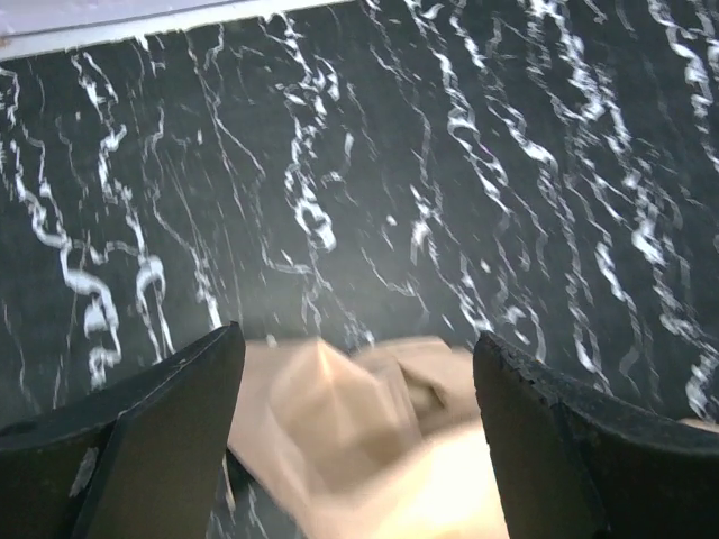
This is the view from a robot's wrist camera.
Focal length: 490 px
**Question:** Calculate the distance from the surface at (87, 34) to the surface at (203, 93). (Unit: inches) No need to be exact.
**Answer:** About 4 inches apart.

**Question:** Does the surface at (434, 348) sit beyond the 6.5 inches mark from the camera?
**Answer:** Yes

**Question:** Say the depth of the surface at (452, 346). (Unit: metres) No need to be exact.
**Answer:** Roughly 0.39 metres.

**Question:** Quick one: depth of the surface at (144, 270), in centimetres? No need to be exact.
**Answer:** Depth: 35 centimetres.

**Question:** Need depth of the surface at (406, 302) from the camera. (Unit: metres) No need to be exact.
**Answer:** It's about 0.39 metres away.

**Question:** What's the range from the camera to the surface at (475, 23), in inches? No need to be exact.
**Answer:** It's 17 inches away.

